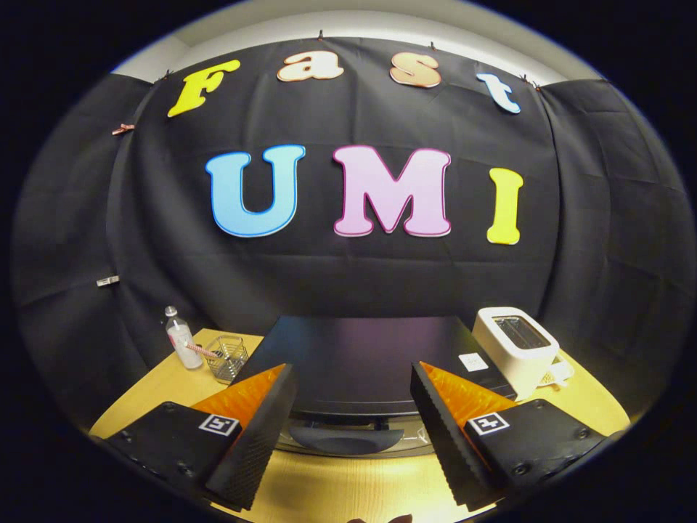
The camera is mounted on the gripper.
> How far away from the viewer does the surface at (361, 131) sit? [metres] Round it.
0.63 meters
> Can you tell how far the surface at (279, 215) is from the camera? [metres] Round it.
0.68 meters
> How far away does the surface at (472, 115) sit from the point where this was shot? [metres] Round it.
0.61 meters
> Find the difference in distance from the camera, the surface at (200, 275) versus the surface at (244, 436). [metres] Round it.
0.63 meters
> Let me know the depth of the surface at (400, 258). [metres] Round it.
0.71 meters
